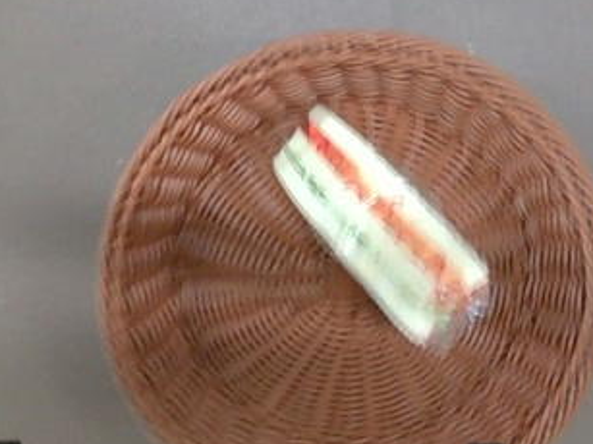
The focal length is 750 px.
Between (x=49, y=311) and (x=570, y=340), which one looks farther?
(x=49, y=311)

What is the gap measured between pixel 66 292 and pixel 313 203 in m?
0.187

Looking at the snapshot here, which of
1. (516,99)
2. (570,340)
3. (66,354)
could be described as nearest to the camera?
(516,99)

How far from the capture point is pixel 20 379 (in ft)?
1.651

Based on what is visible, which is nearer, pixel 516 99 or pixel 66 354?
pixel 516 99

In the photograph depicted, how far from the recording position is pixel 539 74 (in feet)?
1.498

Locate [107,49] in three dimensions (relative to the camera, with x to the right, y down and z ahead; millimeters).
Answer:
(-117, -107, 465)

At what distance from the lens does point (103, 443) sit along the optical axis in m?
0.508

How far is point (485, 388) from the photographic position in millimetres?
470

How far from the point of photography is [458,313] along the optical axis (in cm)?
35.1

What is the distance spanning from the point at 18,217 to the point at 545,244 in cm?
33.1

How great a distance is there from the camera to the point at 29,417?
0.508 meters

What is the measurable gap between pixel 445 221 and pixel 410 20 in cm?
12.4

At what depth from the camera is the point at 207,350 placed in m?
0.484

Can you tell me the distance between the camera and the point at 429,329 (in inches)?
13.75

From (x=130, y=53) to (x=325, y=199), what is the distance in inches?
6.34

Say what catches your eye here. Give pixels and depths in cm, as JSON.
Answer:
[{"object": "sandwich", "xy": [379, 224], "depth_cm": 38.2}, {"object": "basket", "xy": [205, 360], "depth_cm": 48.5}]

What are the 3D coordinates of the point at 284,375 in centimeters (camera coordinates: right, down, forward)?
(-0.7, 9.8, 48.0)
